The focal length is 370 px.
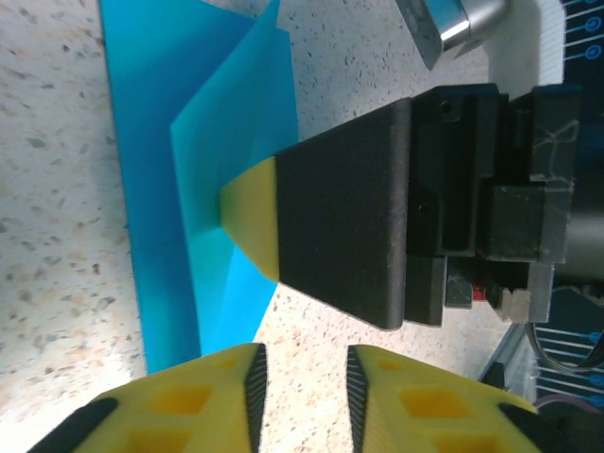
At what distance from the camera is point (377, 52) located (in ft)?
0.83

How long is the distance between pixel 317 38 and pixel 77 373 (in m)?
0.19

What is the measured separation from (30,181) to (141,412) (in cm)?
8.4

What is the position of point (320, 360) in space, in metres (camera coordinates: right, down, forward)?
(0.010, 0.076, 0.207)

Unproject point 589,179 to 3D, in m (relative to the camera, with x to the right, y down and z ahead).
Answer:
(0.081, -0.013, 0.103)

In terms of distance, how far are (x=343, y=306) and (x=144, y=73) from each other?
10.8 centimetres

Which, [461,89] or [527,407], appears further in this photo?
[461,89]

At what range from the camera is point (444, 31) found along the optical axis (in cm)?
11.6

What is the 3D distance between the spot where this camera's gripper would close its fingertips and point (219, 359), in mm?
24

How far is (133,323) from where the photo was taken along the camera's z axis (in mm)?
130

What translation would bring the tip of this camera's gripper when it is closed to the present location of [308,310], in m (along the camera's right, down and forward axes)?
(0.002, 0.011, 0.106)

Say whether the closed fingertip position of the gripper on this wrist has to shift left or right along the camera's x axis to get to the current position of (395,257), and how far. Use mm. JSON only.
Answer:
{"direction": "right", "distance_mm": 23}

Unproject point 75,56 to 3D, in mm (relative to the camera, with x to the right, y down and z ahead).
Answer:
(-72, -54, 116)

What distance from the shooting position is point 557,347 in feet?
1.83

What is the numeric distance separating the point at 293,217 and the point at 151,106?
0.07 meters

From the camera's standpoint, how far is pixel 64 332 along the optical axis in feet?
0.37

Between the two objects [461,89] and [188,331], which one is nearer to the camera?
[461,89]

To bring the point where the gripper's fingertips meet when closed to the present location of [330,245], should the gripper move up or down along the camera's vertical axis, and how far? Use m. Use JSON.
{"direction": "up", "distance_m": 0.029}

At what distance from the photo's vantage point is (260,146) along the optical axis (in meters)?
0.17

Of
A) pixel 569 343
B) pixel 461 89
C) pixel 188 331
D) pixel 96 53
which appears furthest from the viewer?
pixel 569 343

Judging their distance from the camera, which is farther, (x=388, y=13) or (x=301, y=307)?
(x=388, y=13)

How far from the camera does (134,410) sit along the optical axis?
2.39 inches

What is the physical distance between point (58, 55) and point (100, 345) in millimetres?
94

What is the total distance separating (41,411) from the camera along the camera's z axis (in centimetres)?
11.0

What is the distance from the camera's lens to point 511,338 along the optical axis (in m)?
0.51

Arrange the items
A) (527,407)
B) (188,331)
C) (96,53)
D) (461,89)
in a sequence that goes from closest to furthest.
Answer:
1. (527,407)
2. (461,89)
3. (96,53)
4. (188,331)
